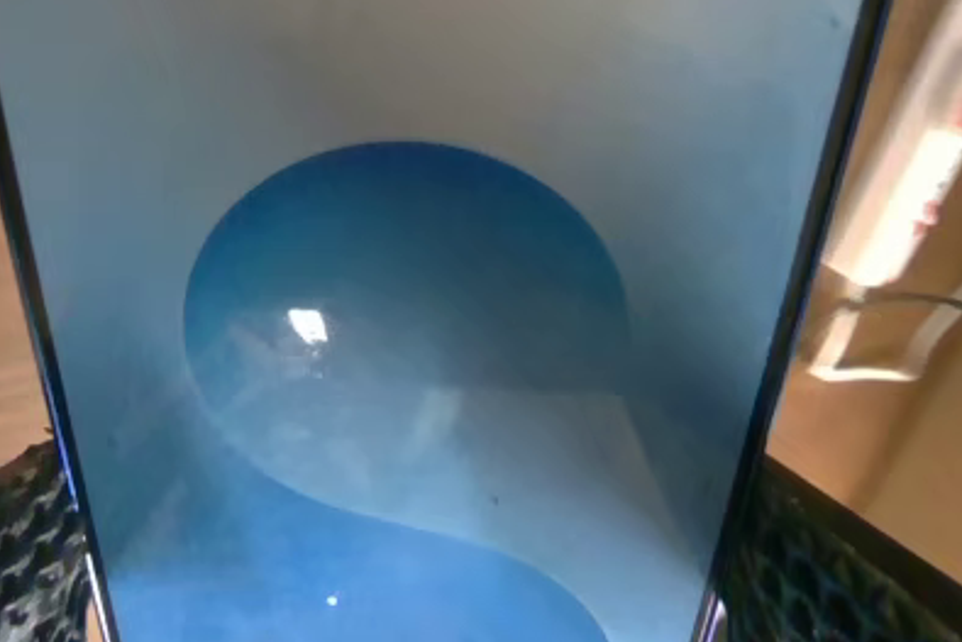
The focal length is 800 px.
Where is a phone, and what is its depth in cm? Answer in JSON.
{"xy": [423, 37], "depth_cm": 6.5}
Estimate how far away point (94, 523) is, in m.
0.087
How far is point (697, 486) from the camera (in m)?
0.084
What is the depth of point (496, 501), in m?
0.085
